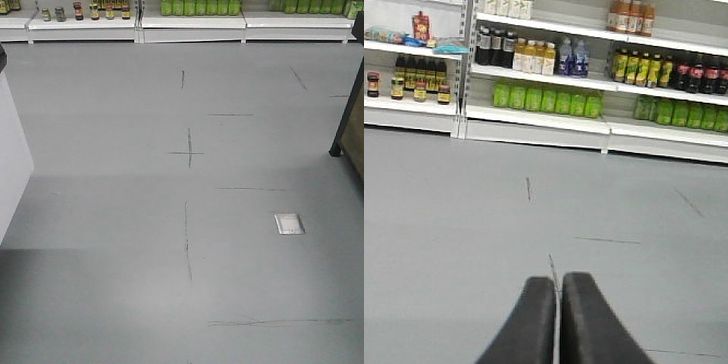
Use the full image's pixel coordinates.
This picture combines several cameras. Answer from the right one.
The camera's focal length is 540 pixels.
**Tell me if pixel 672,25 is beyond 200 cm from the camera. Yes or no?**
yes

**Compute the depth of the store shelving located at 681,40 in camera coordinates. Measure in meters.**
3.550 m or so.

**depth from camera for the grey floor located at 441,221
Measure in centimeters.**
220.6 cm or so.

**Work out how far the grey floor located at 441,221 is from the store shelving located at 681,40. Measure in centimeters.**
approx 217.6 cm

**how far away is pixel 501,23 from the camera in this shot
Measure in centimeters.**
Estimated at 330.3 cm.

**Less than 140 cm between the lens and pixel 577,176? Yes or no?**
no

